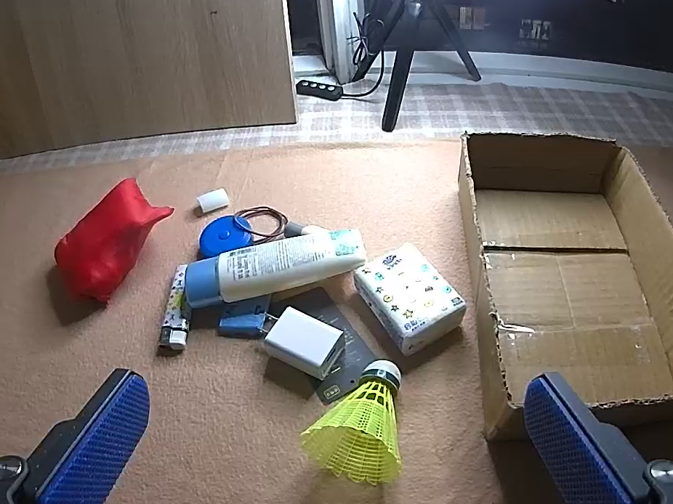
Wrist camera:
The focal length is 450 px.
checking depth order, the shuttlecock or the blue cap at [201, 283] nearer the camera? The shuttlecock
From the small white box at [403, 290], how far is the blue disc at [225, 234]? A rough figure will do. About 7 in
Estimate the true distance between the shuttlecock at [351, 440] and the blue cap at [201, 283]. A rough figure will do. About 7 in
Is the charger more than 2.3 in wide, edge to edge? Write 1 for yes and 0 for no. 0
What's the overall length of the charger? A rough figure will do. About 2 in
